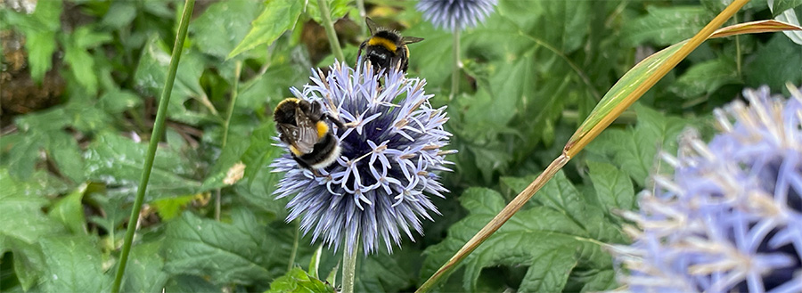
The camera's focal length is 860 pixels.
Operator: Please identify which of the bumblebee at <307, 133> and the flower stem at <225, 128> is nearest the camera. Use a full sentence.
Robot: Comparing the bumblebee at <307, 133> and the flower stem at <225, 128>, the smaller distance from the camera belongs to the bumblebee.
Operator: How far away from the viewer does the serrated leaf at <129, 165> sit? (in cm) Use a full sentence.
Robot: Looking through the camera, the serrated leaf at <129, 165> is about 26.8 centimetres away.
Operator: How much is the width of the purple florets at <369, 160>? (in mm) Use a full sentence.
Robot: Edge to edge, the purple florets at <369, 160> spans 41 millimetres.
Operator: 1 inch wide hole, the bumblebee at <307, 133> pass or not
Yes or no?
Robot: yes
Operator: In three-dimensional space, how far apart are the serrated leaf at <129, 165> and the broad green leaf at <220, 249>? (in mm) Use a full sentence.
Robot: The distance separating the serrated leaf at <129, 165> and the broad green leaf at <220, 249> is roughly 52 millimetres.
